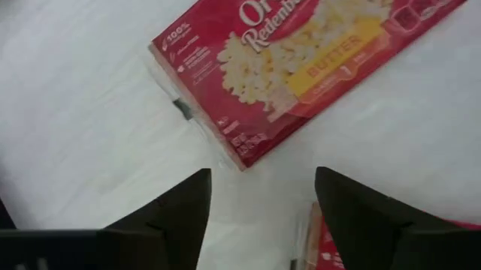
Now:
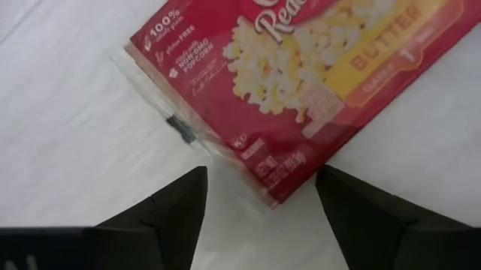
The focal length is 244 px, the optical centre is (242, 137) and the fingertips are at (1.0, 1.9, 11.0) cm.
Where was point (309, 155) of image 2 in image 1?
[270, 135]
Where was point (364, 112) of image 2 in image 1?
[312, 107]
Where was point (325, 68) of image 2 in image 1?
[288, 74]
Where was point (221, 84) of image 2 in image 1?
[214, 79]
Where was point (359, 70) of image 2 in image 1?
[312, 77]
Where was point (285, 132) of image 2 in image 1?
[255, 117]
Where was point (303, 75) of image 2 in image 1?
[272, 77]
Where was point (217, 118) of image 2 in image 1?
[209, 103]
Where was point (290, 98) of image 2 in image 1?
[261, 93]
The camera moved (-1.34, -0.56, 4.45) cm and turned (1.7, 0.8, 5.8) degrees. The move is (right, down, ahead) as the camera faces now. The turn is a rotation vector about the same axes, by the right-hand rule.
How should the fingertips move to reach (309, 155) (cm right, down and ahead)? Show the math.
Same point in image 1: (270, 135)
Lens distortion: small
Corrected for the turn = (270, 135) rotated by (-1.7, -0.8, -5.8) degrees = (267, 140)
Disparity in x = 267 − 309 = -42 px
Pixels from centre = 267 − 242 = 25 px
Depth = (focal length × move right − pixels from centre × move ahead) / disparity = (244 × (-1.34) − 25 × 4.45) / (-42) = (-326.96 − 111.25) / (-42) = -438.21 / (-42) = 10.4 cm
Right of the camera = (x − centre x) × depth / focal length = (309 − 242) × 10.4 / 244 = 2.9 cm
Down from the camera = (y − centre y) × depth / focal length = (155 − 137) × 10.4 / 244 = 0.8 cm
From the fingertips = (right, down, depth) − fingertips = (2.9, 0.8, 10.4) − (1.0, 1.9, 11.0) = (1.9, -1.1, -0.6) cm
Is that point where the fingertips would close? maybe
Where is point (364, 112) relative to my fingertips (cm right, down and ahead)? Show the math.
Same point in image 1: (312, 107)
Lens distortion: small
Corrected for the turn = (312, 107) rotated by (-1.7, -0.8, -5.8) degrees = (305, 108)
Disparity in x = 305 − 364 = -59 px
Pixels from centre = 305 − 242 = 63 px
Depth = (focal length × move right − pixels from centre × move ahead) / disparity = (244 × (-1.34) − 63 × 4.45) / (-59) = (-326.96 − 280.35) / (-59) = -607.31 / (-59) = 10.3 cm
Right of the camera = (x − centre x) × depth / focal length = (364 − 242) × 10.3 / 244 = 5.2 cm
Down from the camera = (y − centre y) × depth / focal length = (112 − 137) × 10.3 / 244 = -1.1 cm
From the fingertips = (right, down, depth) − fingertips = (5.2, -1.1, 10.3) − (1.0, 1.9, 11.0) = (4.2, -3.0, -0.7) cm
Is that point where the fingertips would close? no
